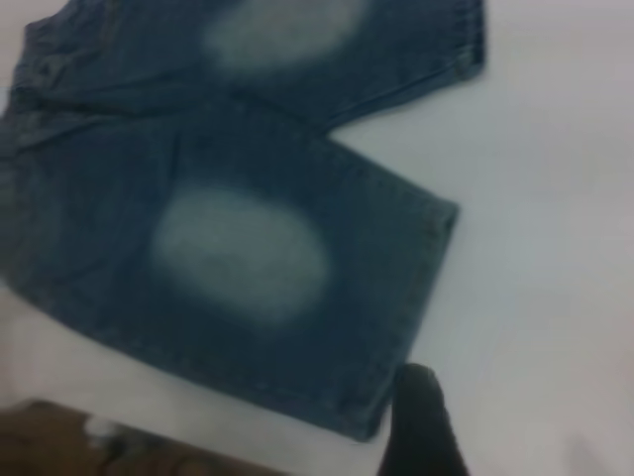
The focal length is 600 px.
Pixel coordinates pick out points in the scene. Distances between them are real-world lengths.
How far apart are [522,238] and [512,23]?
0.606ft

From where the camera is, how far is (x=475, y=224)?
1.520 ft

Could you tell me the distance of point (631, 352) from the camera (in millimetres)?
396

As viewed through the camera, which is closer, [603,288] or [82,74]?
[603,288]

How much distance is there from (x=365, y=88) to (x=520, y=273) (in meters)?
0.211

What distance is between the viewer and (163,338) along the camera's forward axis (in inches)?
20.06

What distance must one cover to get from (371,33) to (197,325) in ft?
0.988

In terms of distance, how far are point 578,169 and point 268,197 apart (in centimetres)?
24.7

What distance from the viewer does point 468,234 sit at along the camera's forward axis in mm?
463

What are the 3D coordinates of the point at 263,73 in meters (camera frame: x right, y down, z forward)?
(-0.046, -0.161, 0.575)

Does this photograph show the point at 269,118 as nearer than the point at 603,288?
No

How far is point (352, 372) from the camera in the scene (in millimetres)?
452

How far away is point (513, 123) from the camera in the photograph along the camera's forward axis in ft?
1.554

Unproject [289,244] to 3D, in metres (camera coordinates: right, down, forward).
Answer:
(-0.019, 0.001, 0.507)

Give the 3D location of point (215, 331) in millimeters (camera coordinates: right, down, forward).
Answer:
(-80, 73, 498)

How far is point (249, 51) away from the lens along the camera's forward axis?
59.0cm

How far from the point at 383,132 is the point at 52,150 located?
0.329 metres

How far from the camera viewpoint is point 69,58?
2.087ft

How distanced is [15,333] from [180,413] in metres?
0.197

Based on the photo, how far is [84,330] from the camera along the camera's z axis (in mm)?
540
